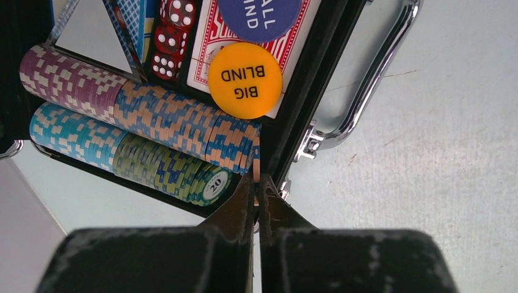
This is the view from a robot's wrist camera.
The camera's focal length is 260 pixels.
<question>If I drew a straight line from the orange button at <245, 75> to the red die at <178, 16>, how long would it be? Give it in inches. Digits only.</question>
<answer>2.1</answer>
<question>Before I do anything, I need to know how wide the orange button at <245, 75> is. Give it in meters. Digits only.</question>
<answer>0.048</answer>
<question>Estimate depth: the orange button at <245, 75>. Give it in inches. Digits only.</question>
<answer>6.5</answer>
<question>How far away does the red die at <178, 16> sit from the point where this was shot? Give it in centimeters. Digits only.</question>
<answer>15.9</answer>
